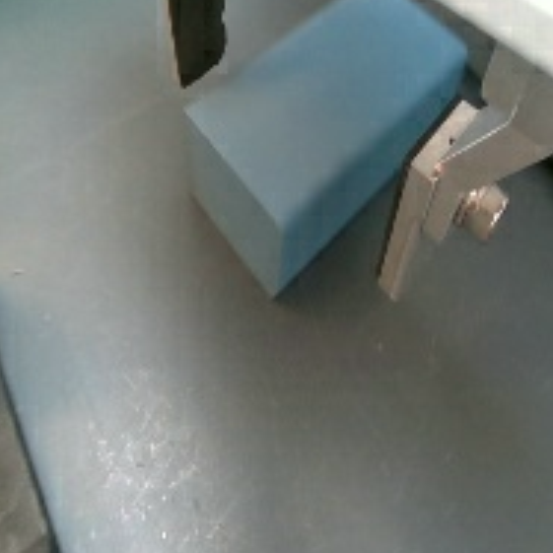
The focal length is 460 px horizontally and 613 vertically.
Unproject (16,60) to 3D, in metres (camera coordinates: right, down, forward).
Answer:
(-0.116, -0.072, 0.197)

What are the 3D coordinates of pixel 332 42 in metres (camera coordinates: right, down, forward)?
(0.021, -0.066, 0.169)

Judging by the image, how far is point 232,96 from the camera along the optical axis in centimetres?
15.4

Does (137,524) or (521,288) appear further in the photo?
(521,288)

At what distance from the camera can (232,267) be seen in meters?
0.164

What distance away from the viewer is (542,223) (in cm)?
18.2

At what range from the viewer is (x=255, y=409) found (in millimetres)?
145

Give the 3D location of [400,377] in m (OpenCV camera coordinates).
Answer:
(0.040, 0.024, 0.153)

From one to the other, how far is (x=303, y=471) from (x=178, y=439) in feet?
0.123

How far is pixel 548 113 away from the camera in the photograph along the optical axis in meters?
0.085

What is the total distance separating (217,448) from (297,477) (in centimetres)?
2.4

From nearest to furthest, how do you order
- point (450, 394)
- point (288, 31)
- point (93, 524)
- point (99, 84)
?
point (93, 524), point (450, 394), point (99, 84), point (288, 31)

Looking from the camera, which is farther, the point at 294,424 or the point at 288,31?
the point at 288,31

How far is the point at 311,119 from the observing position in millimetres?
152

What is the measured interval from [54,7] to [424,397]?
20.9cm

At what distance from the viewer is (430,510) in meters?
0.137

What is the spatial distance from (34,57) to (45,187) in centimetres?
5.9

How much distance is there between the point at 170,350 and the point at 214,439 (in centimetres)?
2.6

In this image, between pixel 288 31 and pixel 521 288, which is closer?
pixel 521 288

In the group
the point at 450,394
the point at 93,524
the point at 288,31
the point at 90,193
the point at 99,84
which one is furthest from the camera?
the point at 288,31

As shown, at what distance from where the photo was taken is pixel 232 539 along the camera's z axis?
5.12 inches

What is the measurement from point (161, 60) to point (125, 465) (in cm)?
13.4

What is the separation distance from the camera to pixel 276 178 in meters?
0.140
